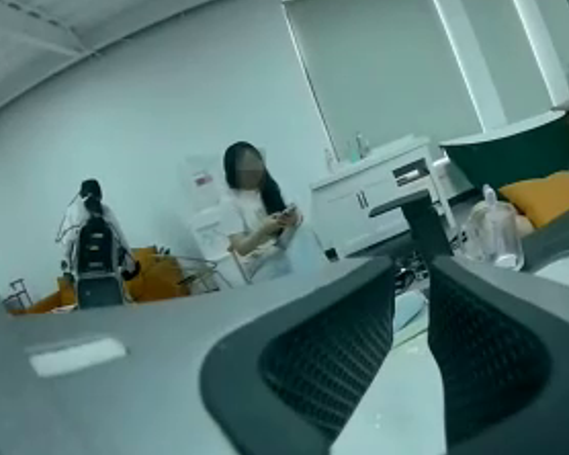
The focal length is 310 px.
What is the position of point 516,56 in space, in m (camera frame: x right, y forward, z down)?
(2.299, 2.189, -1.631)

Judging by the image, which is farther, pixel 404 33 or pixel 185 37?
pixel 185 37

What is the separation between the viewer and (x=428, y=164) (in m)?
2.164

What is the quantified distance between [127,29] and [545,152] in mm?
3880

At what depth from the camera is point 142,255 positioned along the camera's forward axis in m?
3.089

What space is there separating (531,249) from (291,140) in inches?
100.55

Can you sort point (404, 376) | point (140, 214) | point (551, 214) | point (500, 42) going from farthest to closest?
point (140, 214) > point (500, 42) > point (551, 214) > point (404, 376)

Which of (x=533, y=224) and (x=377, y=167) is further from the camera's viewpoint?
(x=377, y=167)

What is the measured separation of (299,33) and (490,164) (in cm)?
209.7

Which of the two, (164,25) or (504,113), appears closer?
(504,113)

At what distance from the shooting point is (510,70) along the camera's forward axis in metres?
2.252

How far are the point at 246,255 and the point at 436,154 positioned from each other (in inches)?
75.48

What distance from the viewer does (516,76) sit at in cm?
225.7

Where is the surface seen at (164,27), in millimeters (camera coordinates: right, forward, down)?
(-1300, 2710, -1765)

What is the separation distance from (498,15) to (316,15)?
1947mm

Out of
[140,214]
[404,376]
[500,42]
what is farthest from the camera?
[140,214]

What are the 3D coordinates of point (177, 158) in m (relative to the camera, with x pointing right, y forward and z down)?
(-1.023, 3.033, -0.586)

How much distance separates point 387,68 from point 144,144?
2.449 m

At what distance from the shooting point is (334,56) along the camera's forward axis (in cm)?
256.3

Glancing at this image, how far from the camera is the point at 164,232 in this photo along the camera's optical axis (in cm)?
327.2

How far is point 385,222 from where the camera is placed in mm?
2343

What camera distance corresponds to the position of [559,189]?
3.214ft

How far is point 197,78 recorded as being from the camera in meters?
2.791
